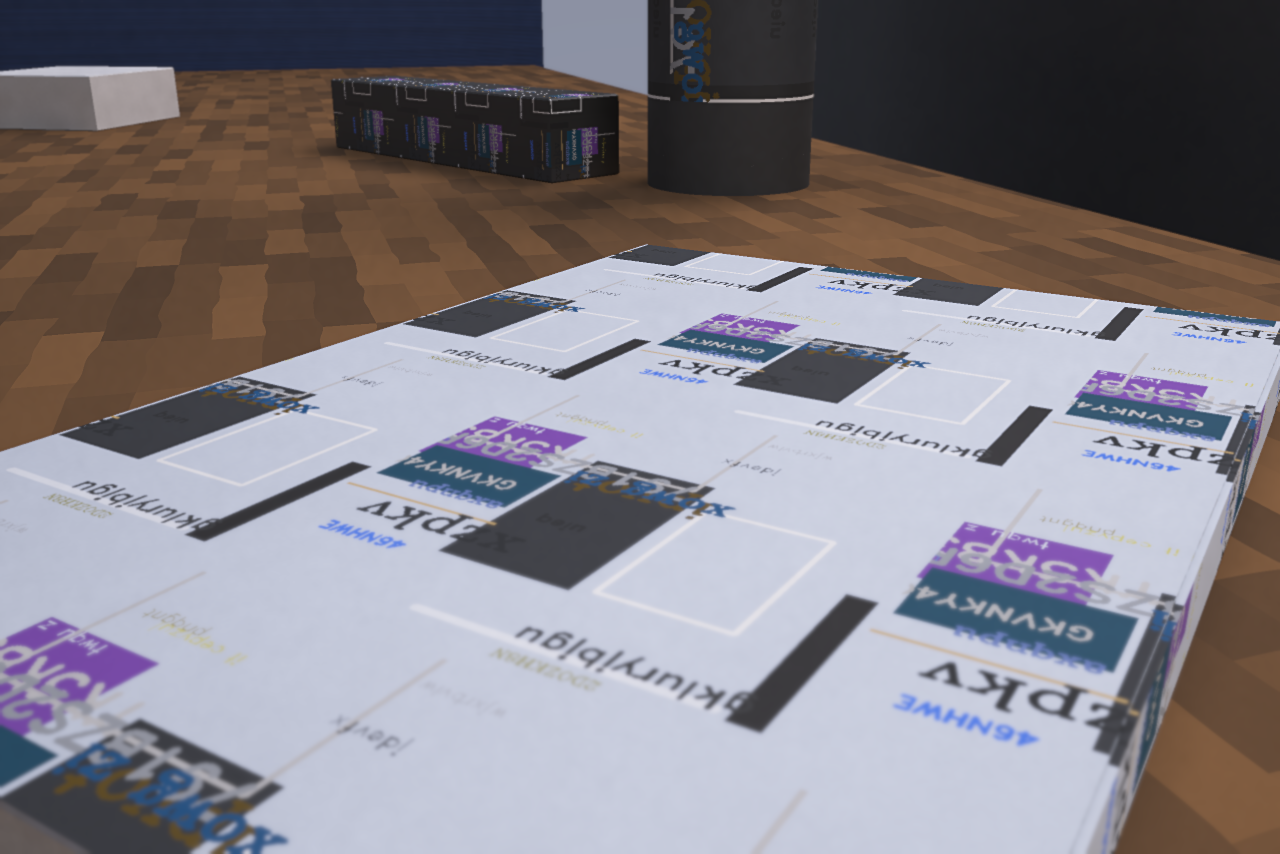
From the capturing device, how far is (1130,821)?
127 mm

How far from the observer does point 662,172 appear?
1.756 feet

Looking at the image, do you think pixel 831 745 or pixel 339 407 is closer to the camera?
pixel 831 745

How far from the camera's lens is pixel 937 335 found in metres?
0.250

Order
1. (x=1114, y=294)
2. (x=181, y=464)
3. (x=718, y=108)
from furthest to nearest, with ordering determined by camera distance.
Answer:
(x=718, y=108) → (x=1114, y=294) → (x=181, y=464)

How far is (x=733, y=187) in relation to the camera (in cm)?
52.1

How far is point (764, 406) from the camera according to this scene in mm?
207

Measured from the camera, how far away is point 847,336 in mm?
249

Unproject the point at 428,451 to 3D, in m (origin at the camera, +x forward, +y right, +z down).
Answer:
(0.187, -0.033, 0.004)

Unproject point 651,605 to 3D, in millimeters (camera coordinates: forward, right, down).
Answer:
(140, 1, 21)

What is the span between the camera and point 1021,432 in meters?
0.194

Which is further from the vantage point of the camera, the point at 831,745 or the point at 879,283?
the point at 879,283

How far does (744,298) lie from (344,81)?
46.3cm

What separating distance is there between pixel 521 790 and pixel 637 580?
0.138ft

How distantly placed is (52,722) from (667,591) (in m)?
0.067

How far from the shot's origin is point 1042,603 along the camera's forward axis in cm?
14.0

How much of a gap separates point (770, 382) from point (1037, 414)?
4.7 cm
